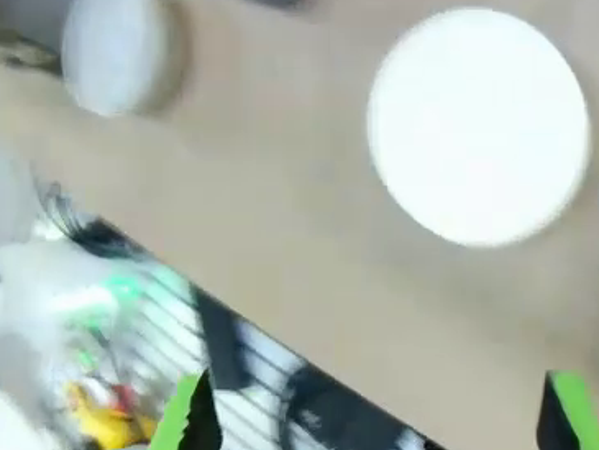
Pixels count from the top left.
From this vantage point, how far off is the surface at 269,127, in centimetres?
Approximately 42.1 cm.

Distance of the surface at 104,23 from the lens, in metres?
It's about 0.460 m away.

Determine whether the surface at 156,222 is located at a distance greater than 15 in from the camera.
Yep.

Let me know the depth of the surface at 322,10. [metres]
It's about 0.384 m away.

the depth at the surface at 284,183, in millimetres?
Its depth is about 419 mm.

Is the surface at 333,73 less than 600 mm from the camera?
Yep.

